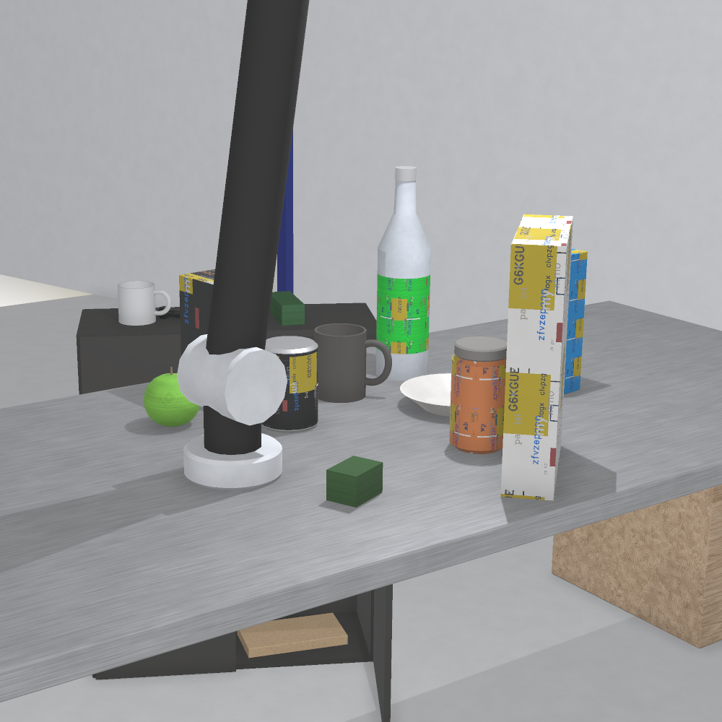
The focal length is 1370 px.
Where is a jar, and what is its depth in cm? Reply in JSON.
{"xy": [478, 394], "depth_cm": 164.8}
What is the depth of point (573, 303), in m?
1.885
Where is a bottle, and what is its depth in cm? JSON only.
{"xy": [403, 285], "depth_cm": 193.1}
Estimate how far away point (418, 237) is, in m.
1.928
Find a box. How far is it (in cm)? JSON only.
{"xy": [536, 356], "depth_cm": 148.6}
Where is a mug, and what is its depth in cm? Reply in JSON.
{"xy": [346, 362], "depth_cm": 185.2}
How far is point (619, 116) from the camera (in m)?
4.746
